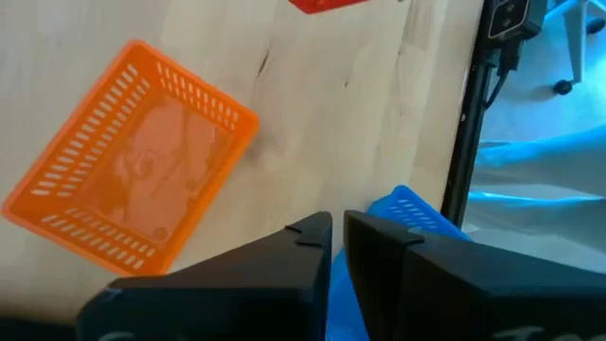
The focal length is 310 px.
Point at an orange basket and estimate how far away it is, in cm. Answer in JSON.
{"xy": [112, 195], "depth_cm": 26.2}
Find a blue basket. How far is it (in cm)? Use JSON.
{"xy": [401, 207], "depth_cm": 31.0}
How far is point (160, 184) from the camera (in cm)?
27.4
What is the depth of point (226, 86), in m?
0.29
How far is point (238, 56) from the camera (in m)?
0.30
